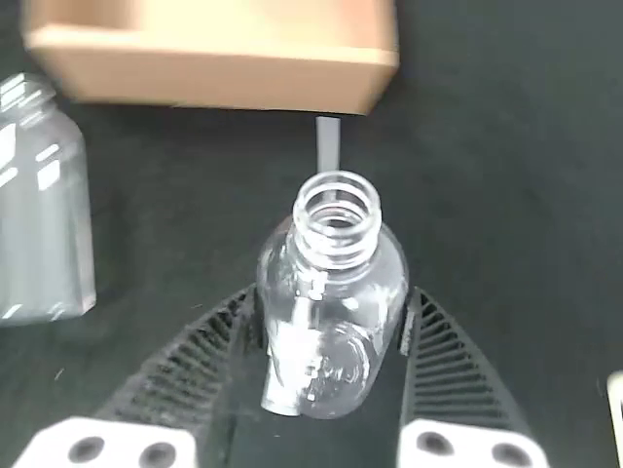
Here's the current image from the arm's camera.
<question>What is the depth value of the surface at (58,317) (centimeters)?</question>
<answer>about 20.6 cm</answer>
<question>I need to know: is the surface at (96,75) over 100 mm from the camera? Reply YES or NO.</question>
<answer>YES</answer>
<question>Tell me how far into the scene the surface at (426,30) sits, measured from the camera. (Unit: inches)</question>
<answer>about 10.2 in</answer>
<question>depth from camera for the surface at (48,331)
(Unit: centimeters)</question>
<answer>about 20.6 cm</answer>
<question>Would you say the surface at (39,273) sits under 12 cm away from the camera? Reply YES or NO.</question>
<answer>NO</answer>
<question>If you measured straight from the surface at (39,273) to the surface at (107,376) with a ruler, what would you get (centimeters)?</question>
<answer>about 5.6 cm</answer>
